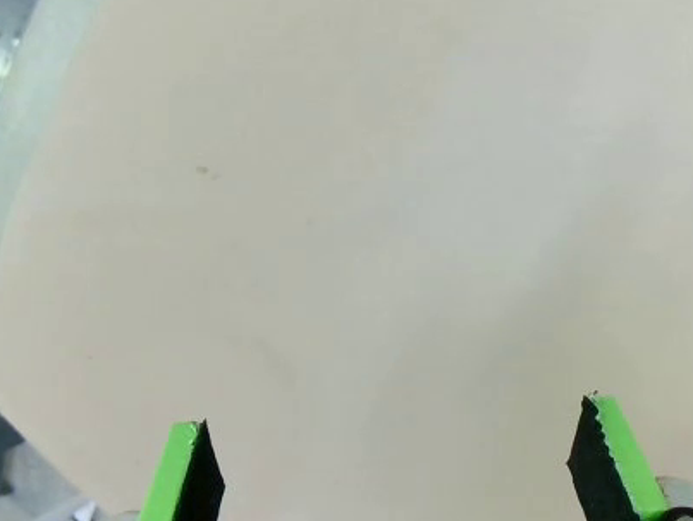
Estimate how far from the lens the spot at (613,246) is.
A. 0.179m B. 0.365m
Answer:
B
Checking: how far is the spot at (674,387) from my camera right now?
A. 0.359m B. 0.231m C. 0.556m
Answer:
A
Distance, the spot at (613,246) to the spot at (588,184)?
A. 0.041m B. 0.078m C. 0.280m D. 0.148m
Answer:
A
